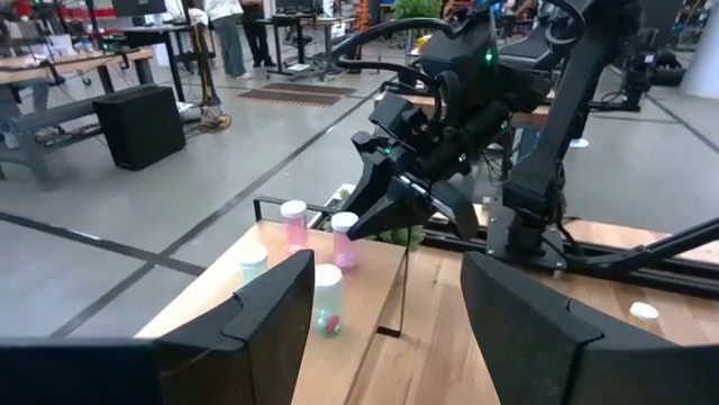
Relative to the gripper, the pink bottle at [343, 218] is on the left.
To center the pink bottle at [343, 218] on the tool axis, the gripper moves 30 millimetres to the left and 84 millimetres down.
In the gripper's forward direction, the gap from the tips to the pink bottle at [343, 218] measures 247 millimetres.
